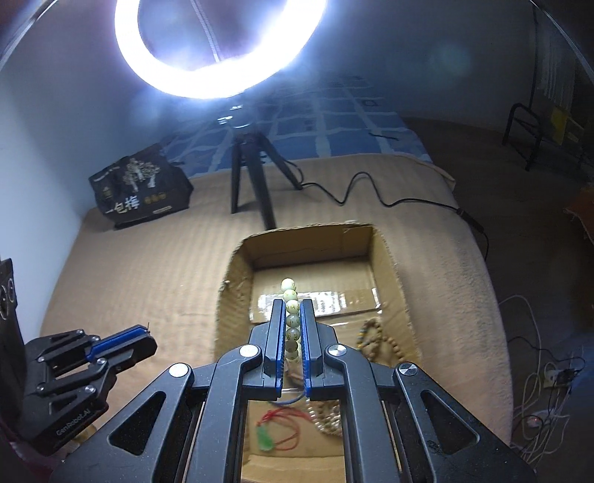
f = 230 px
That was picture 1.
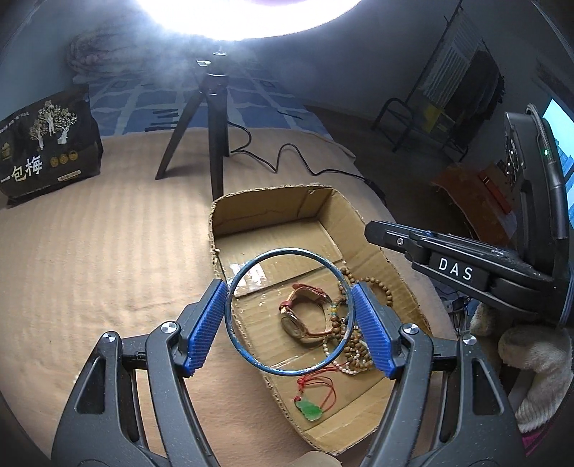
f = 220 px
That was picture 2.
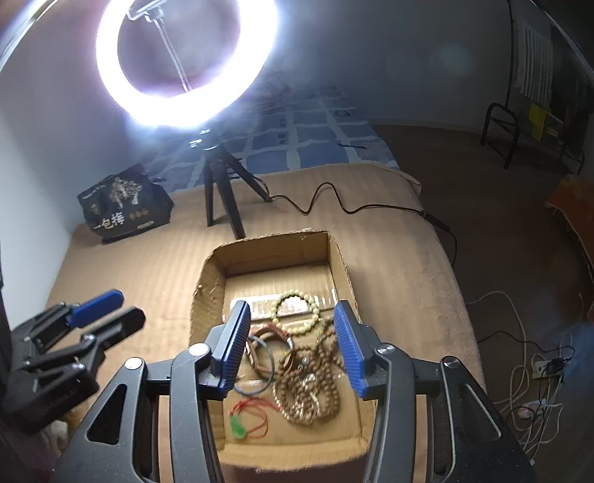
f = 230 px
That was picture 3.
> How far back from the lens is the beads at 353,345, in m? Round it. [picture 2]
~0.20 m.
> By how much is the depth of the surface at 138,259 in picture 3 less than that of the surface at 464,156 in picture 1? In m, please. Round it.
0.54 m.
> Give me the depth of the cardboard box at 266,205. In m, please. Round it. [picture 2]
~0.26 m.
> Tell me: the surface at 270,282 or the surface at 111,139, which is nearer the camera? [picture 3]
The surface at 270,282.
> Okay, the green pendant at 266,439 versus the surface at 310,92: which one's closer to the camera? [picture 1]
The green pendant at 266,439.
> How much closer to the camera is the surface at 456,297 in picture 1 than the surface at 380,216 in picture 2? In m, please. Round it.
0.16 m.
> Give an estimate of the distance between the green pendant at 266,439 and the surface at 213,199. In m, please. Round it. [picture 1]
~0.41 m.
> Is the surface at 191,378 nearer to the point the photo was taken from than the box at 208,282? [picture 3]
Yep.
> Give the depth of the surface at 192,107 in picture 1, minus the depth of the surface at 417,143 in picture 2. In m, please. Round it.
-1.16 m.
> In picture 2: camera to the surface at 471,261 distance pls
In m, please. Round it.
~0.07 m.
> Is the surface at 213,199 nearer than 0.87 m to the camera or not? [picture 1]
Yep.
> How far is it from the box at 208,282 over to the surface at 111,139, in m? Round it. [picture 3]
~0.90 m.
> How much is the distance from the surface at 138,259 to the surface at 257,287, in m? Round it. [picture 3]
~0.29 m.
